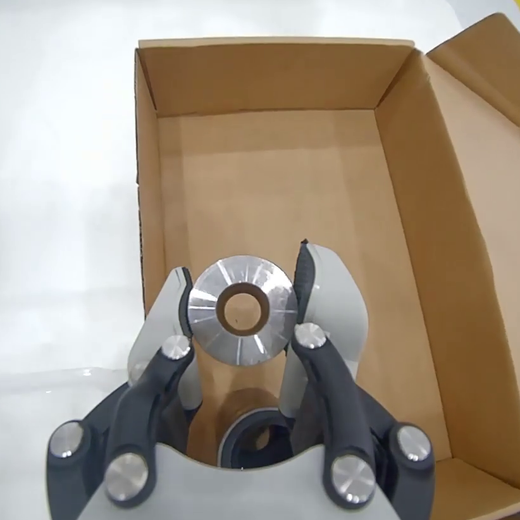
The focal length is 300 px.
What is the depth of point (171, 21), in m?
0.286
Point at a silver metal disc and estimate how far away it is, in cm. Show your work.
Pixel: (265, 336)
Opposite edges: (242, 255), (242, 365)
Size in pixels = 365 − 255 = 110 px
True size ≈ 4.0 cm
Distance from the camera = focal length × true size / size in pixels = 300 × 4.0 / 110 = 10.9 cm
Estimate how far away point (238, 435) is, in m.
0.146
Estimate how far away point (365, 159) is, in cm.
26.4
